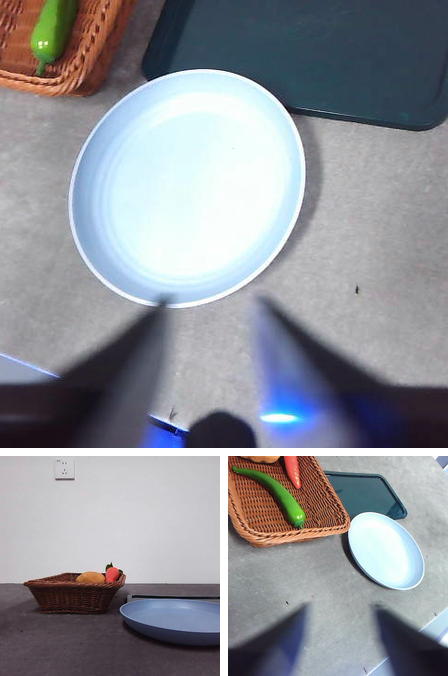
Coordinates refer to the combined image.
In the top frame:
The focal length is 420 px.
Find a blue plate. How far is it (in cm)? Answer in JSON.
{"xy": [189, 186], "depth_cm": 36.0}
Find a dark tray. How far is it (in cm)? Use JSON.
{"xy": [318, 56], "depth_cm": 35.2}
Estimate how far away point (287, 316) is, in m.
0.31
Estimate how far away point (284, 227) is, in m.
0.32
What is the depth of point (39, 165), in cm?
41.4
